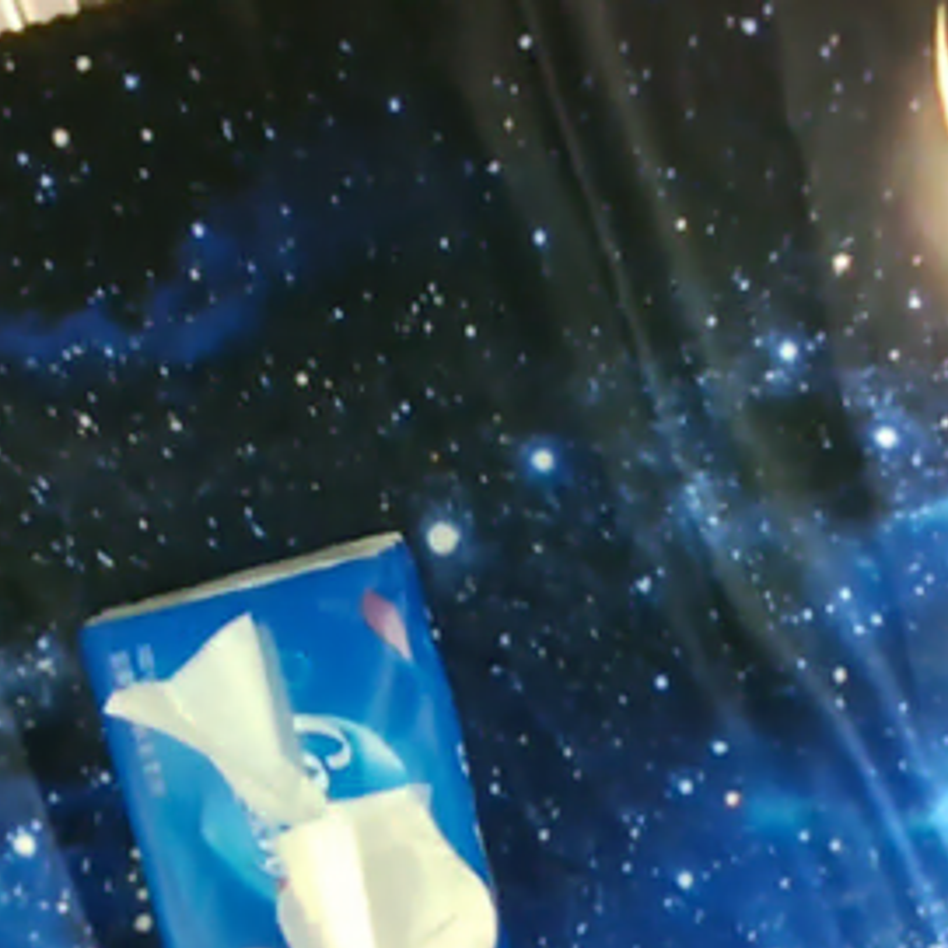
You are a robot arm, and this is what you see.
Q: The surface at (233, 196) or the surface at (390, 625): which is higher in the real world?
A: The surface at (390, 625)
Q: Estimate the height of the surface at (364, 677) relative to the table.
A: Approximately 5.8 cm
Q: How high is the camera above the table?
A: Approximately 44.5 cm
